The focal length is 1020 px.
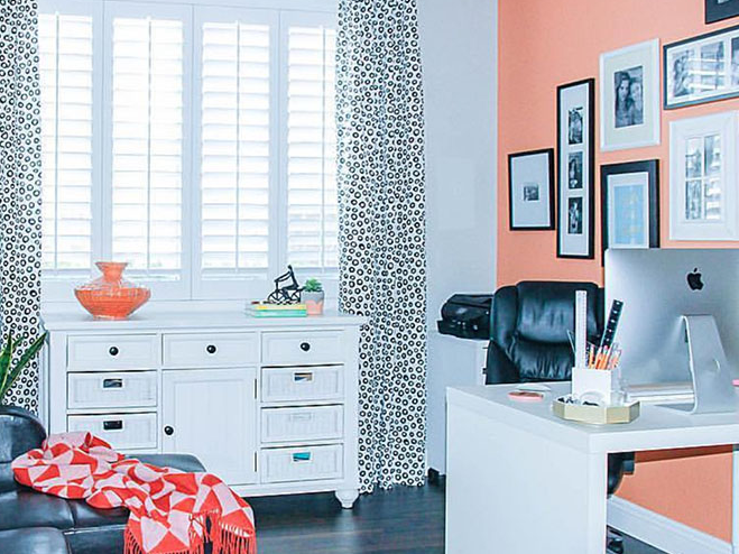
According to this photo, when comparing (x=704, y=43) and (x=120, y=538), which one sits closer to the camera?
(x=120, y=538)

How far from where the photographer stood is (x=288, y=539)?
14.3 ft

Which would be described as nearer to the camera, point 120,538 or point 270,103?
point 120,538

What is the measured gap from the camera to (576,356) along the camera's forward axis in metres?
2.87

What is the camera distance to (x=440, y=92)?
5587 millimetres

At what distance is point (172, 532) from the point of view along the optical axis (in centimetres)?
312

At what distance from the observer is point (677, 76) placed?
4216 millimetres

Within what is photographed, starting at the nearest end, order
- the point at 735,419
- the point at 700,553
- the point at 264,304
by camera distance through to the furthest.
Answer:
the point at 735,419 → the point at 700,553 → the point at 264,304

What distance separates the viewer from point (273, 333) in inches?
190

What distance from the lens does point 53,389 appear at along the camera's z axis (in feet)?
14.8

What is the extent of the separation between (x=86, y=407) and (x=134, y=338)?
1.22 ft

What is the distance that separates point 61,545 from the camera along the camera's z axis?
2814 mm

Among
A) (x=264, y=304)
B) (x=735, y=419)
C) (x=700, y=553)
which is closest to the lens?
(x=735, y=419)

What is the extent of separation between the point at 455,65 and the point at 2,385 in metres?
2.89

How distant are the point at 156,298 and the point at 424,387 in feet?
4.81

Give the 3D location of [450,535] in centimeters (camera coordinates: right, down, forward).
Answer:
(25, 81, 321)

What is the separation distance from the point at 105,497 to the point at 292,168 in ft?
8.17

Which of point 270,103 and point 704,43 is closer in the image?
point 704,43

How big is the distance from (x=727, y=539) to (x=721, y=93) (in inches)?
67.3

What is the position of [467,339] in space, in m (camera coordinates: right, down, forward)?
(0.50, 0.32, 5.22)

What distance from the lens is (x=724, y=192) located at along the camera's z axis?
394 cm

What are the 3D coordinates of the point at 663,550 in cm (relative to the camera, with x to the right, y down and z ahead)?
(122, 113, 428)

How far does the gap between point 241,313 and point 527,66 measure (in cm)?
198
